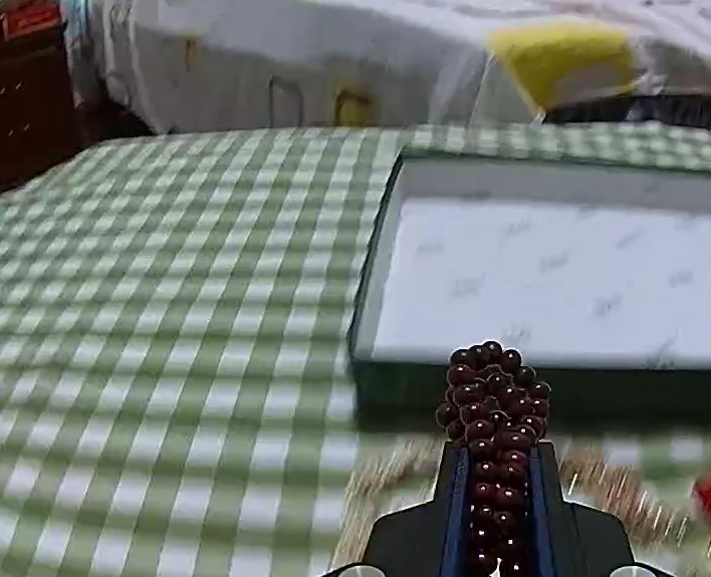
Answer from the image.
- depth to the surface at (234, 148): 20.2 inches.
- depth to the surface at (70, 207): 18.4 inches.
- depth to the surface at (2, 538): 8.5 inches.
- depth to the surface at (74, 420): 10.6 inches.
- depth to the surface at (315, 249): 14.9 inches.
